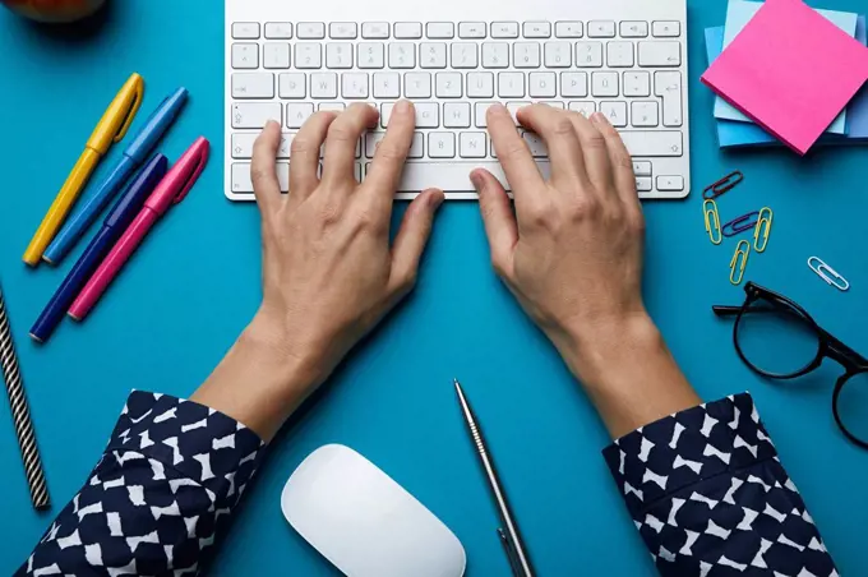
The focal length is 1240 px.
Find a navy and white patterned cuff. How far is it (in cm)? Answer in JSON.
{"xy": [687, 449], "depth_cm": 69.2}
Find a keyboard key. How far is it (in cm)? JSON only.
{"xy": [654, 143], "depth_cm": 75.6}
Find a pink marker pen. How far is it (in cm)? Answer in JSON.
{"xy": [143, 224], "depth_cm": 75.7}
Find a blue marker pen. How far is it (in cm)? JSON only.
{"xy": [100, 247], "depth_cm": 75.5}
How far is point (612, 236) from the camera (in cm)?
73.2
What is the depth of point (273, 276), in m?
0.745
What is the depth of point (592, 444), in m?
0.747
